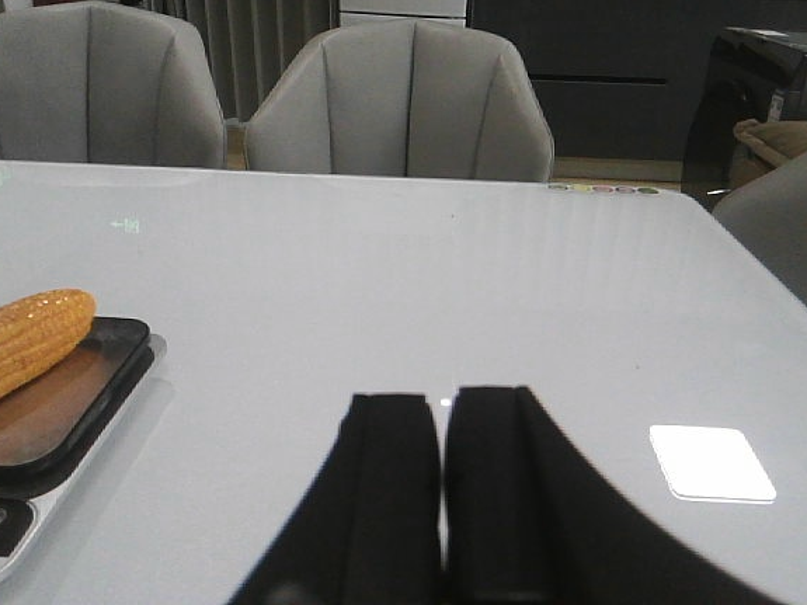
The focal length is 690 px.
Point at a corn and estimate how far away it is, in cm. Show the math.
Position in the image: (28, 334)
Edge pixels: (8, 305), (46, 369)
Span in the image = sqrt((46 - 8)^2 + (369 - 305)^2) = 74 px
True span ≈ 4.0 cm
Distance from the camera = focal length * true span / span in the image = 690 * 4.0 / 74 = 37.3 cm
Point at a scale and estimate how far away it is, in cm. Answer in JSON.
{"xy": [44, 430], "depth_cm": 34.6}
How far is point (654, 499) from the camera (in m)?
0.371
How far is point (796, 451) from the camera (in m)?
0.411
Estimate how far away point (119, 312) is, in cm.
53.4
